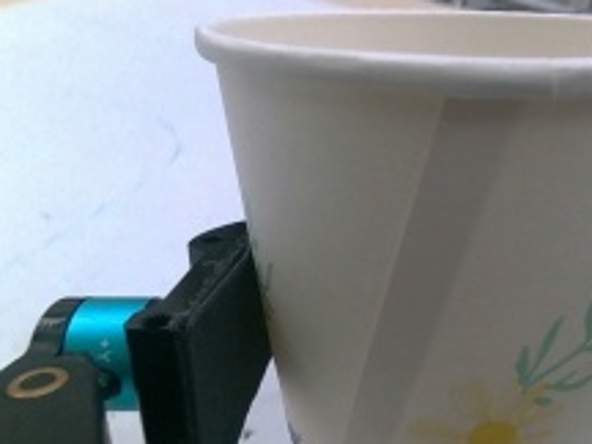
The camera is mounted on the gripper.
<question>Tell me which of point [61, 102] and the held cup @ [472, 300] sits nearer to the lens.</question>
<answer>the held cup @ [472, 300]</answer>
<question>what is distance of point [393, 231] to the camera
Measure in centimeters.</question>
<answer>6.2 cm</answer>
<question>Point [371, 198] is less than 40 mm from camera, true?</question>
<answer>nope</answer>
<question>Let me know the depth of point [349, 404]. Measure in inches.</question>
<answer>3.0 in</answer>
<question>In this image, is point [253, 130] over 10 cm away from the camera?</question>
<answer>nope</answer>
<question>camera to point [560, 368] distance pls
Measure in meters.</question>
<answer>0.067 m</answer>
